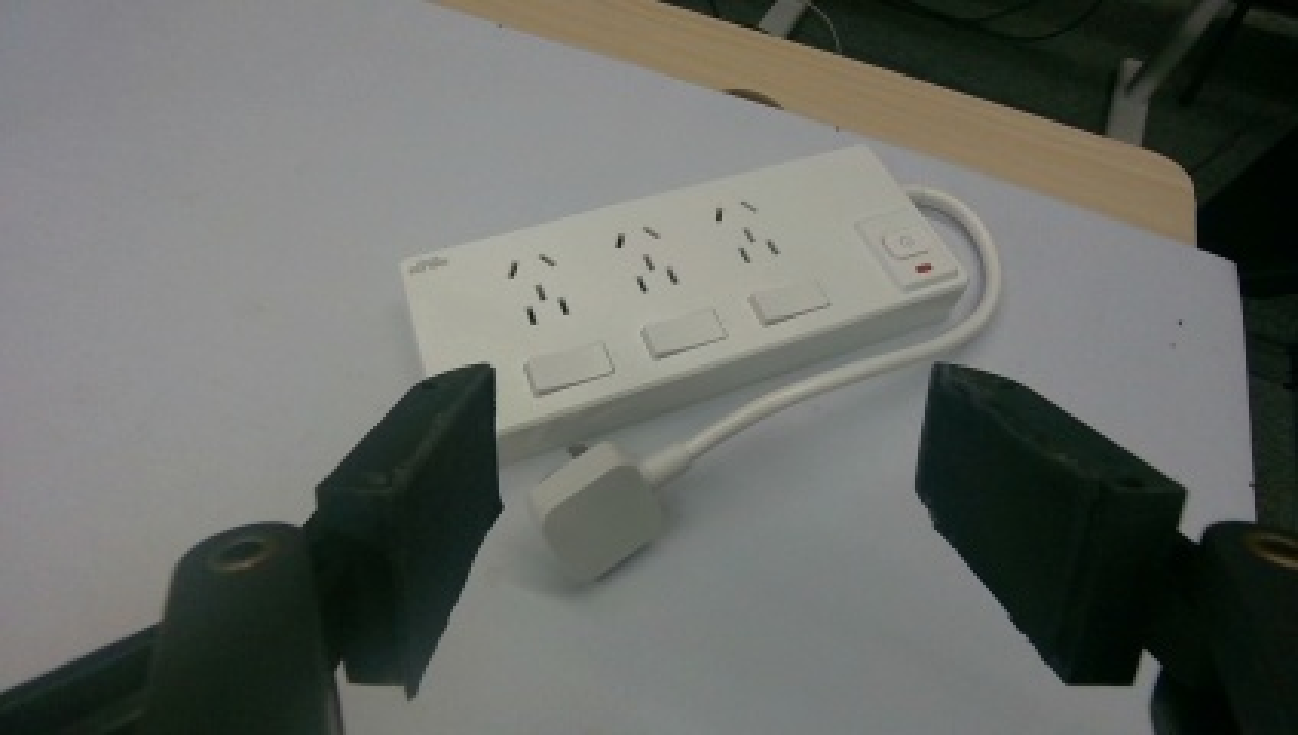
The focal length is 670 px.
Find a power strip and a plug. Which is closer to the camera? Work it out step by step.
Power strip: pixel (638, 304), depth ≈ 25.2 cm
Plug: pixel (598, 506), depth ≈ 20.5 cm
Depths: 20.5 < 25.2
Closer: plug
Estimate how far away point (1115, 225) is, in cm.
32.0
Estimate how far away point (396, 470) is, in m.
0.071
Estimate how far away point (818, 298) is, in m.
0.256
